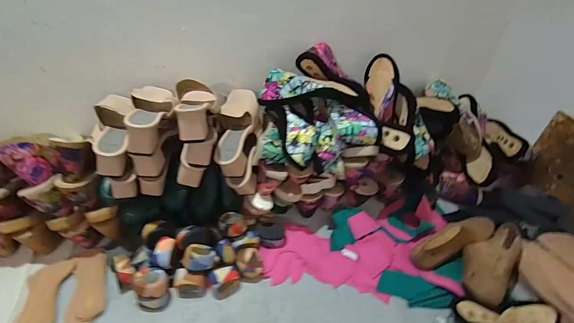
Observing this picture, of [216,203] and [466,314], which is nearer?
[466,314]

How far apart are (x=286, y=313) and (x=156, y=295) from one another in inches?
9.94

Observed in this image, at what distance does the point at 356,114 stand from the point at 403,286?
37.9cm

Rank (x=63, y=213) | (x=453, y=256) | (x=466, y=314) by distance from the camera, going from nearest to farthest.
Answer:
(x=466, y=314) → (x=63, y=213) → (x=453, y=256)

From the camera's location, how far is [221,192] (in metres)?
0.703

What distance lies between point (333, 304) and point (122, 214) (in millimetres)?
487

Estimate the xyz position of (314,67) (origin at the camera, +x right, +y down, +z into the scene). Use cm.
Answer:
(6.3, -21.7, 74.2)

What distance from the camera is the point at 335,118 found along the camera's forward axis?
2.359ft

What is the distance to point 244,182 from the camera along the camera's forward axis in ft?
2.292

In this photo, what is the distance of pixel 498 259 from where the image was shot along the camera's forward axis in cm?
67.8

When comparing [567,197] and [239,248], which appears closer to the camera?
[239,248]

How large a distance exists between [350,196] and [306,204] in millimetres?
142

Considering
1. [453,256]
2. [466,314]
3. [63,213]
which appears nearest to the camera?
[466,314]

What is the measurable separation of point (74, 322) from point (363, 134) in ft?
2.212

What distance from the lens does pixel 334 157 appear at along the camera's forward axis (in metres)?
0.719

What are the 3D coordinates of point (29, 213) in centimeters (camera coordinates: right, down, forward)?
(-53.0, 10.7, 63.5)

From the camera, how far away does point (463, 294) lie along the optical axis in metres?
0.655

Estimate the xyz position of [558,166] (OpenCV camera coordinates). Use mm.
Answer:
(643, 13, 790)

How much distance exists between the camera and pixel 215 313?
0.619m

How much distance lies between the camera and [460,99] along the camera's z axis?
2.807 feet

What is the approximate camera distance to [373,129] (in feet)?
2.234

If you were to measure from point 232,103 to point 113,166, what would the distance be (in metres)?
0.298

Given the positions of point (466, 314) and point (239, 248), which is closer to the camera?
point (466, 314)
